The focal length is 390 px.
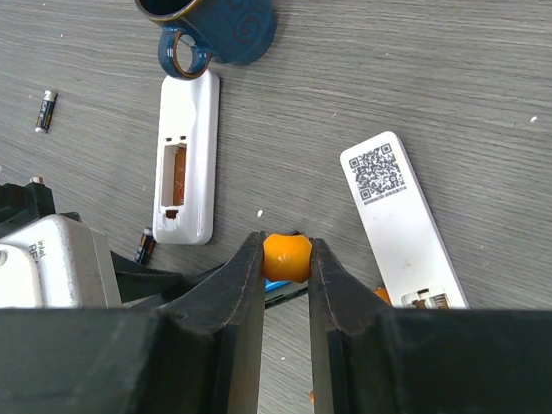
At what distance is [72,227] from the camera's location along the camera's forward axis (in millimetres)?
136

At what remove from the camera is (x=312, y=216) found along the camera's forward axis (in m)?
0.255

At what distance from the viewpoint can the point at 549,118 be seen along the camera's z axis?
0.195 metres

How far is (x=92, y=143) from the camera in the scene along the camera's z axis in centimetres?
36.6

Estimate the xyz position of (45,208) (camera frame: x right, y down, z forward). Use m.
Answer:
(-0.082, 0.001, 0.142)

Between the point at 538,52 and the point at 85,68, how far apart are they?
37.5cm

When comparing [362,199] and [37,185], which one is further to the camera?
[362,199]

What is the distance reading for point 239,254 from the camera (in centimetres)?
12.1

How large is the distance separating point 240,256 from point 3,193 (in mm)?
85

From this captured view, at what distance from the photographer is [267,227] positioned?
0.270m

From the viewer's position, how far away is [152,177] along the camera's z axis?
32.6cm

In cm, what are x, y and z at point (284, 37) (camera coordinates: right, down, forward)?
(0.6, -12.1, 27.6)

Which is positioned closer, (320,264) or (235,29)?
(320,264)

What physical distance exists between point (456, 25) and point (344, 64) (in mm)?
70

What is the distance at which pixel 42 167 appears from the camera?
39.9 cm

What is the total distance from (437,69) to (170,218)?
0.668ft

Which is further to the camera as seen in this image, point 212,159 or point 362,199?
point 212,159

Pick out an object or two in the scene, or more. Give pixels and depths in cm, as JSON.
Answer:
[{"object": "screwdriver", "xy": [287, 259], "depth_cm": 12.6}, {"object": "white remote", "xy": [188, 156], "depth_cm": 28.2}, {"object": "blue mug", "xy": [208, 2], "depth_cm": 21.6}]
